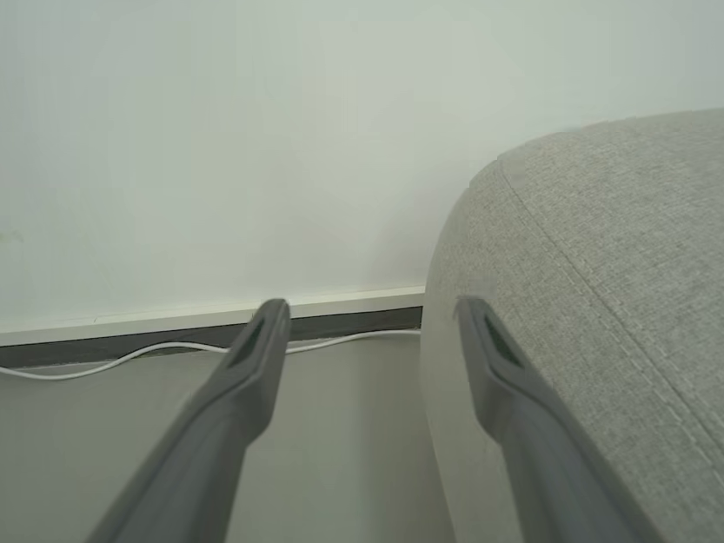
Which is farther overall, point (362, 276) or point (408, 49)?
point (362, 276)

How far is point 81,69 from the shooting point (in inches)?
14.04

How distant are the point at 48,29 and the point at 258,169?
0.201m

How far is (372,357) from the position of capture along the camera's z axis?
0.522 metres

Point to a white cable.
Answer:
(110, 366)

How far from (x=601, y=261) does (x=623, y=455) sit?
7.4cm

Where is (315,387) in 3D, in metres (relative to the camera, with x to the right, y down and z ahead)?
(-0.054, 0.134, 0.493)

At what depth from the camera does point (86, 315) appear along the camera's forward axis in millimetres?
519

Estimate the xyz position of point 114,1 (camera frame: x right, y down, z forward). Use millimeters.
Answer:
(-195, -213, 329)

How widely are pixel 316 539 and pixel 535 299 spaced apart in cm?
31.3

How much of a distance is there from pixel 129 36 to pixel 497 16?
0.307m

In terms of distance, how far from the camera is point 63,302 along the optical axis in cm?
50.4

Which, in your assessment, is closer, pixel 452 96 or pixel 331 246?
pixel 452 96

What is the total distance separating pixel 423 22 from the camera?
0.362m

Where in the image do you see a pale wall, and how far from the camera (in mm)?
(106,138), 394 mm

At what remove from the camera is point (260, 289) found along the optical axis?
1.717ft

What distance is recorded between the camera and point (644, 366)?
13.5 centimetres

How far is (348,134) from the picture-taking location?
0.416 metres

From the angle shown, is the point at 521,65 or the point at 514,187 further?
the point at 521,65
